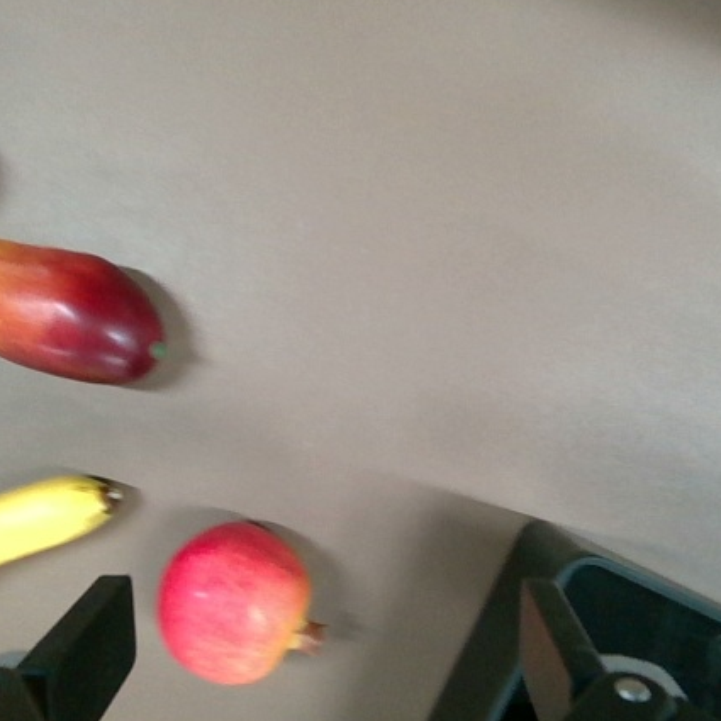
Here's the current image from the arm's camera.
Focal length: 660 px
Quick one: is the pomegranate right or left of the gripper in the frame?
Left
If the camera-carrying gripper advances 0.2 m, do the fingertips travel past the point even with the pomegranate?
Yes
